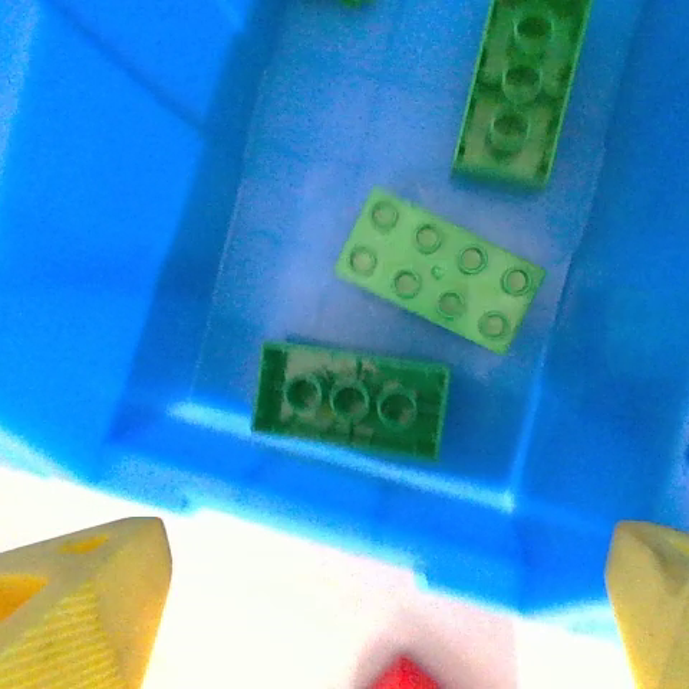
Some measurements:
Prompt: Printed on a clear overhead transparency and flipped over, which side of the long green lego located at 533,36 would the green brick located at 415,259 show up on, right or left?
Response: right

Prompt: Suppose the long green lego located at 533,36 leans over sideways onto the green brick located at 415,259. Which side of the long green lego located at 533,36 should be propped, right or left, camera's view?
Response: left

